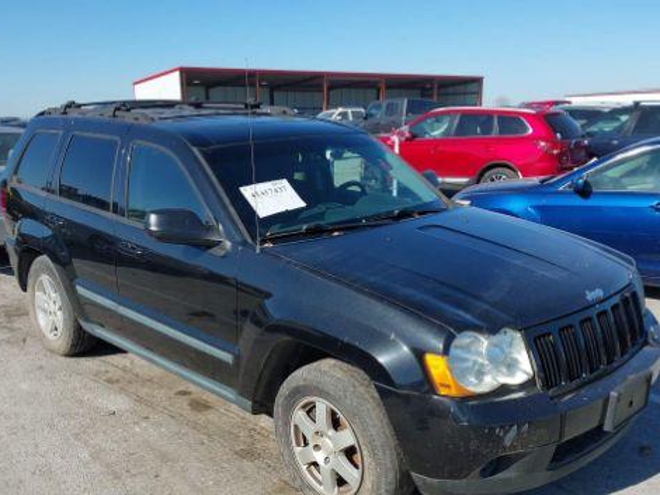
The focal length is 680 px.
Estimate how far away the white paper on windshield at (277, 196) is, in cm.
354.9
